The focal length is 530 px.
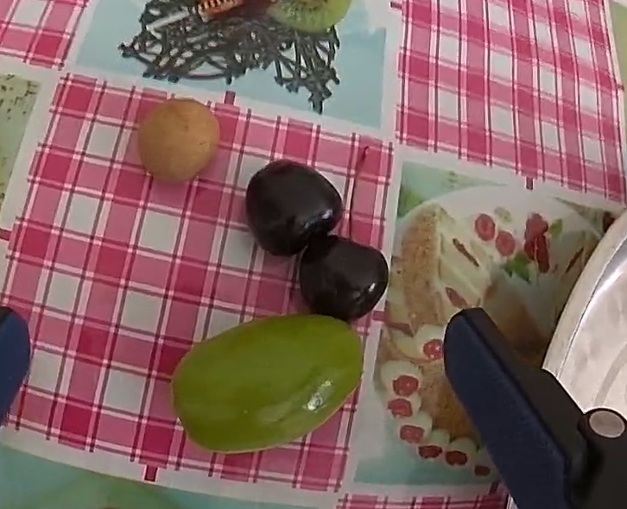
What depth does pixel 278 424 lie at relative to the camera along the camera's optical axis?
139 millimetres

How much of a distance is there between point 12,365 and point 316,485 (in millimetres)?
108

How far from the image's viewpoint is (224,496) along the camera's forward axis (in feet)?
0.519

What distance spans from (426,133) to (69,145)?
0.130m

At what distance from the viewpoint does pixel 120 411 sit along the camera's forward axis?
15.4 cm

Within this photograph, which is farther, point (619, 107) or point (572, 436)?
point (619, 107)

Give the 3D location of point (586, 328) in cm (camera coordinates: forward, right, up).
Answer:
(19.9, 11.4, -3.4)

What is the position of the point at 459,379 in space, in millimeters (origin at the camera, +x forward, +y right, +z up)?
(112, 32, -28)

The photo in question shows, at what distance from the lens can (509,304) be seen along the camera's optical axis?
0.635 feet

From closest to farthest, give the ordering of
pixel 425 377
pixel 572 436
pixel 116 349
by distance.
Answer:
pixel 572 436, pixel 116 349, pixel 425 377

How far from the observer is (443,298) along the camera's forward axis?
18.7 cm

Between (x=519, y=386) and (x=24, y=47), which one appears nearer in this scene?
(x=519, y=386)

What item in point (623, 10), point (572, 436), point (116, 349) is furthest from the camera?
point (623, 10)

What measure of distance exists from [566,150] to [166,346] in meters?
0.181

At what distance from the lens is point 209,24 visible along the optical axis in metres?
0.182

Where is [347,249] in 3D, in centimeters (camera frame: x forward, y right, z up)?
(16.2, 1.0, 0.1)

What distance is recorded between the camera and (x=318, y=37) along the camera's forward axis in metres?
0.192

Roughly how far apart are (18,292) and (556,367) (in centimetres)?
17.4

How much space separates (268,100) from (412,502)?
15.3 cm

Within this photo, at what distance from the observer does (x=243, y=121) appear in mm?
178

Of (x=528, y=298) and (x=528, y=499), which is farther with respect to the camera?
(x=528, y=298)

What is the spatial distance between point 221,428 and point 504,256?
0.122m

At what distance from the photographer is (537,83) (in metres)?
0.215
